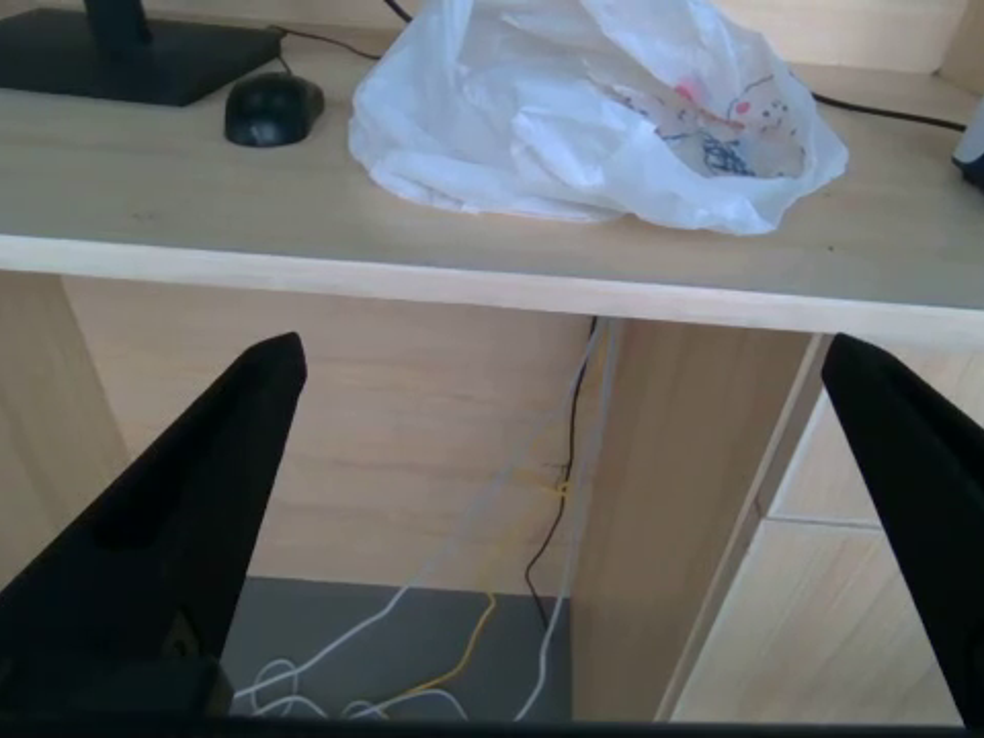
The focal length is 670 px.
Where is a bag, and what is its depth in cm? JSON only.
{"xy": [585, 103], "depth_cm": 28.0}
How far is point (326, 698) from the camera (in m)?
1.038
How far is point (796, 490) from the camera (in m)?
0.380
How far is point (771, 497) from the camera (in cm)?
38.7
